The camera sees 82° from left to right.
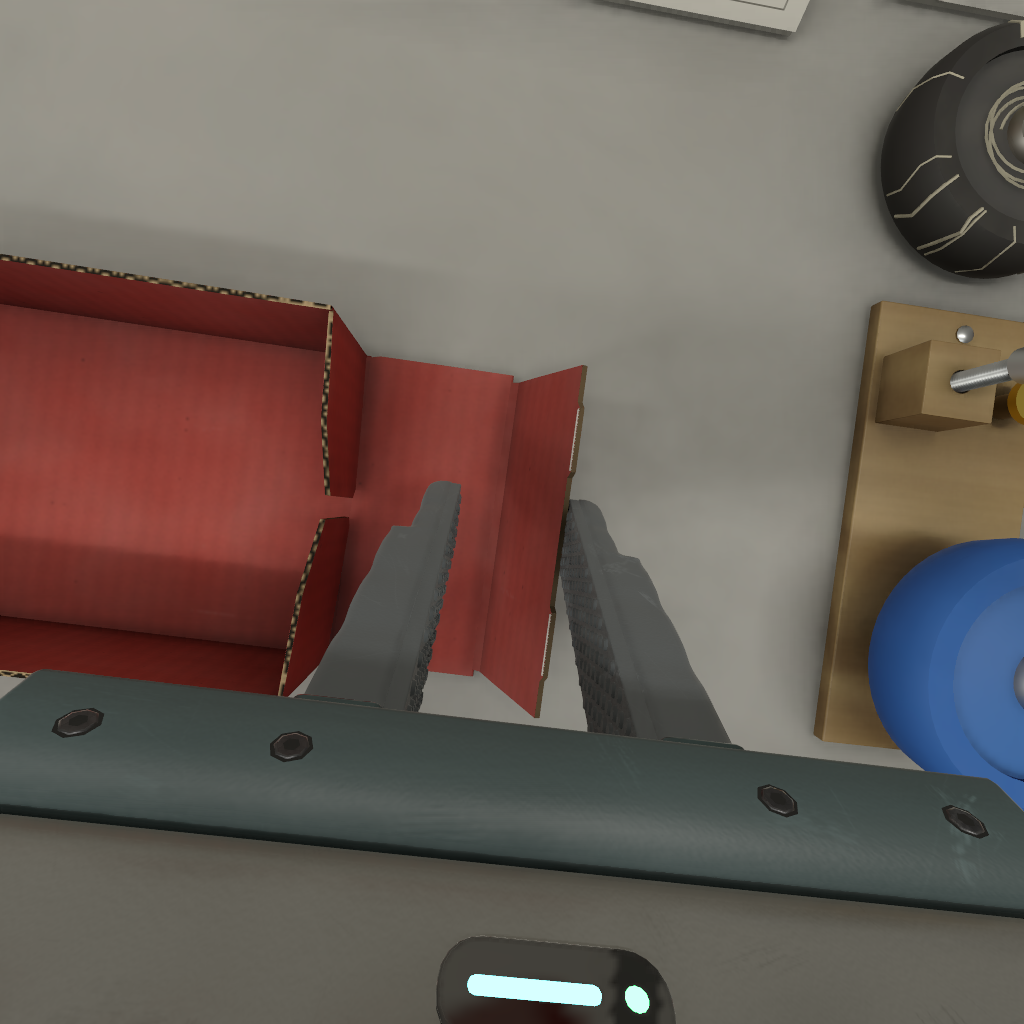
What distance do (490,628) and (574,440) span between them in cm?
9.5

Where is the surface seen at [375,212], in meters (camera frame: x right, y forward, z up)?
(-0.060, 0.256, 0.131)

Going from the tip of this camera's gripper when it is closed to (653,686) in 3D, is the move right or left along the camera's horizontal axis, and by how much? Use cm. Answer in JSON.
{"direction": "right", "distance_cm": 2.6}

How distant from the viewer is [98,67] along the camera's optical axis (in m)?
0.248

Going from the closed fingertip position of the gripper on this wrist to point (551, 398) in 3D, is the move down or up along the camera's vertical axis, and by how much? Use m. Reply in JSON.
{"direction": "up", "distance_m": 0.046}

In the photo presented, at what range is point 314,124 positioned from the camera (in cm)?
25.4

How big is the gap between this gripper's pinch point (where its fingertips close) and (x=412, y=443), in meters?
0.073

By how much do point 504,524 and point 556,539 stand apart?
5.2cm

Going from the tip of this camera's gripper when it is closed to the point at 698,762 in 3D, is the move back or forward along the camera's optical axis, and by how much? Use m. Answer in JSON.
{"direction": "back", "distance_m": 0.133}

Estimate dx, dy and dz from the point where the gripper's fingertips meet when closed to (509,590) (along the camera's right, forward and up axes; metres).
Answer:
(-0.001, 0.027, -0.028)

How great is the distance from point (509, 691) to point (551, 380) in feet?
0.391

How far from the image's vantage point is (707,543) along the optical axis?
10.50 inches

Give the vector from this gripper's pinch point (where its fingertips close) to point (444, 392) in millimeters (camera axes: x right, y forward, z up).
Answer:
(-29, 48, 56)

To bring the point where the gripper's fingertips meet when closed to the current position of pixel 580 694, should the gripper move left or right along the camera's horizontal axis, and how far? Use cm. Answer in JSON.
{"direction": "right", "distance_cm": 3.1}

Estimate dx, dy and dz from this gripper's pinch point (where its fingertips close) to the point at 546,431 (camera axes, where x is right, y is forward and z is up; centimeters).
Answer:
(1.3, 1.2, 3.4)

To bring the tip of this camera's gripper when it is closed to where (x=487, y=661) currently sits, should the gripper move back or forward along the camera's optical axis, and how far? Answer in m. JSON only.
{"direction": "forward", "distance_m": 0.040}

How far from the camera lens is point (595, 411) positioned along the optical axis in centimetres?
26.3

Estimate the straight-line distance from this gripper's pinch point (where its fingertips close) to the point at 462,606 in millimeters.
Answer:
66

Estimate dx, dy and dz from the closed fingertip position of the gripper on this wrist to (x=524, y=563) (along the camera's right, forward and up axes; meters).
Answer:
(0.005, 0.016, -0.016)

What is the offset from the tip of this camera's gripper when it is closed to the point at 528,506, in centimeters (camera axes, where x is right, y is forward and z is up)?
(0.7, 1.9, 0.6)
